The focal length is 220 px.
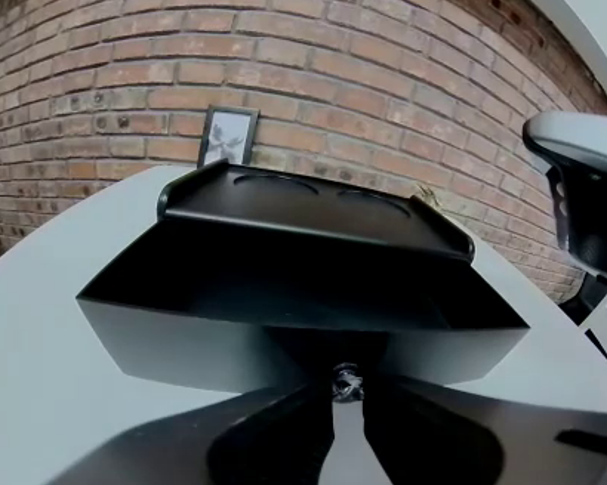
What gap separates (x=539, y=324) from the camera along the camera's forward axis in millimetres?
186

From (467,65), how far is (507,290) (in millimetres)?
533

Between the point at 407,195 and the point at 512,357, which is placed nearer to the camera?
the point at 512,357

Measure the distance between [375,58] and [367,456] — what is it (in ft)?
2.004

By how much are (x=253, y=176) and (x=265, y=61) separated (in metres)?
0.357

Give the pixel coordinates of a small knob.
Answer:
(342, 380)

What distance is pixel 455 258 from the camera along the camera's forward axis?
151mm

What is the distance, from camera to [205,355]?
0.107 meters

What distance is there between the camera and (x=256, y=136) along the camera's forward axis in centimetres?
48.4

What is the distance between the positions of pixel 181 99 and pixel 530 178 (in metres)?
1.002

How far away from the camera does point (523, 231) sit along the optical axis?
582 mm

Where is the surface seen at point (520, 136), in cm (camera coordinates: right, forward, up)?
(61.0, 43.5, 33.0)

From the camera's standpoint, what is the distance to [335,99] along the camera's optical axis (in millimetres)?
444

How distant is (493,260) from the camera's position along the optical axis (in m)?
0.344

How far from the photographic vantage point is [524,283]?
0.930ft

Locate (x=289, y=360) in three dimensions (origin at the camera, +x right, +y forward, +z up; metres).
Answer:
(-0.008, 0.104, -0.059)

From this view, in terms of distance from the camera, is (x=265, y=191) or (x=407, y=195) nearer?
(x=265, y=191)

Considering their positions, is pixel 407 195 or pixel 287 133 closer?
pixel 287 133
